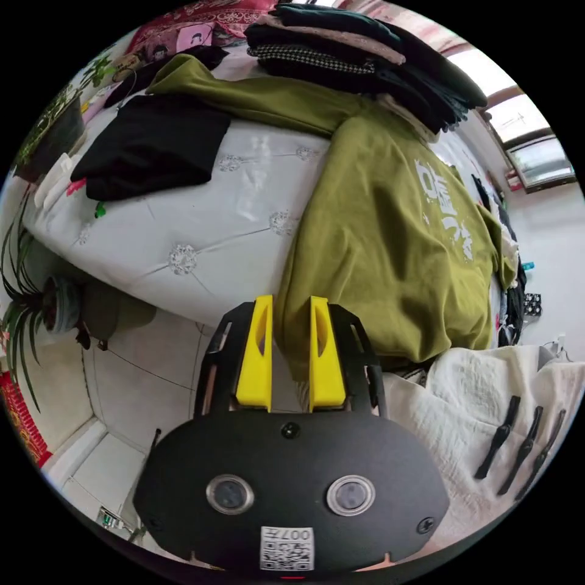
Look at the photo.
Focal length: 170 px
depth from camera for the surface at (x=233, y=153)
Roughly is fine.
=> 22 centimeters
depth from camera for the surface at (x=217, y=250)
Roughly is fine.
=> 21 centimeters
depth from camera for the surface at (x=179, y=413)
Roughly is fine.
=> 100 centimeters
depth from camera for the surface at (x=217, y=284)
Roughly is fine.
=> 21 centimeters
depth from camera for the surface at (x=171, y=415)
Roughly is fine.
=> 96 centimeters
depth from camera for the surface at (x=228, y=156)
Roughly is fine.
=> 22 centimeters
